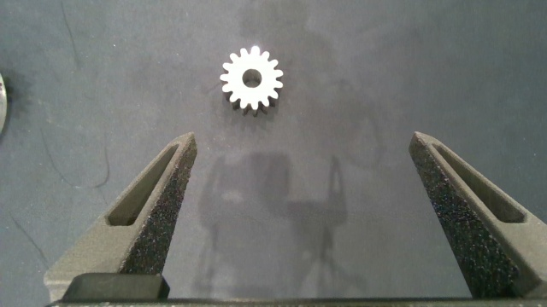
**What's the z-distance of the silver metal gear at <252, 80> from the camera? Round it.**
25 cm.

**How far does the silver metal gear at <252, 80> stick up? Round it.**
3 cm.

